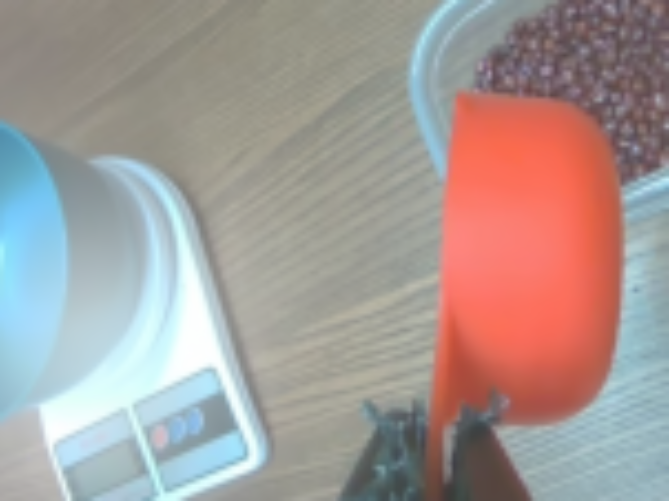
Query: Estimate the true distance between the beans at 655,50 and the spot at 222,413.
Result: Roughly 0.299 m.
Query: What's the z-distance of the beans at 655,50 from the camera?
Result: 0.256 m.
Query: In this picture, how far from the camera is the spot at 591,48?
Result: 0.272 m.
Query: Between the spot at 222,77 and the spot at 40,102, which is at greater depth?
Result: The spot at 40,102, I'd say.
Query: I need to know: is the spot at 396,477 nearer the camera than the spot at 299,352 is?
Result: Yes
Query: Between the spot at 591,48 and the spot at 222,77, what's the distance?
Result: Around 0.248 m, point to point.
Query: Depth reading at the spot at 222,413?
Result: Maybe 0.404 m.
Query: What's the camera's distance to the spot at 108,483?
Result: The depth is 0.451 m.
